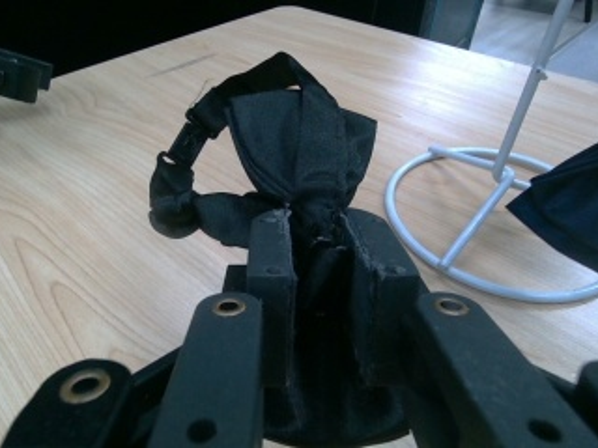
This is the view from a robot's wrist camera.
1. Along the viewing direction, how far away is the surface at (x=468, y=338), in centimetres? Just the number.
6.3
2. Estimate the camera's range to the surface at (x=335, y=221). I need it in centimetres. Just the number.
10.3
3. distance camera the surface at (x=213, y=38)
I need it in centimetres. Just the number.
48.2
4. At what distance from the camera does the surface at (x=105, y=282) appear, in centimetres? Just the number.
21.0
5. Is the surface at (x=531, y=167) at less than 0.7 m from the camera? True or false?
true
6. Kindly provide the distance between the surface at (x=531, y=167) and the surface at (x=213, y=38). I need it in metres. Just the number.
0.376
